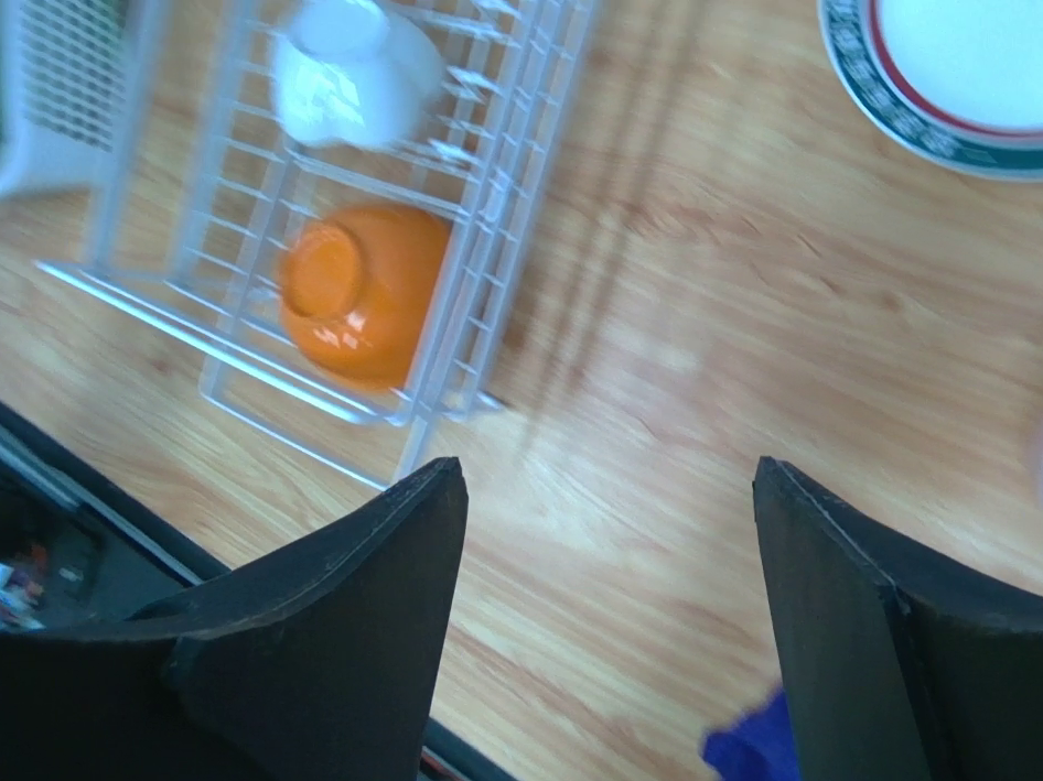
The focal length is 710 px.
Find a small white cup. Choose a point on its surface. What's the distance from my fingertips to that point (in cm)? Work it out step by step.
Where the fingertips would meet: at (607, 474), depth ~ 14.9 cm
Small white cup: at (357, 63), depth ~ 36.8 cm
Forward = object depth - fingertip depth = 36.8 - 14.9 = 21.9 cm
Right of the fingertips ~ -13.1 cm
Down from the fingertips ~ -18.9 cm
Distance = sqrt(forward**2 + right**2 + down**2) = sqrt(21.9**2 + (-13.1)**2 + (-18.9)**2) = 31.8 cm
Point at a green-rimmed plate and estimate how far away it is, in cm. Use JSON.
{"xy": [1029, 88], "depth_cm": 33.4}
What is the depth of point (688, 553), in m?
0.419
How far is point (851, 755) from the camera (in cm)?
8.8
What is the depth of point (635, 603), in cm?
43.2
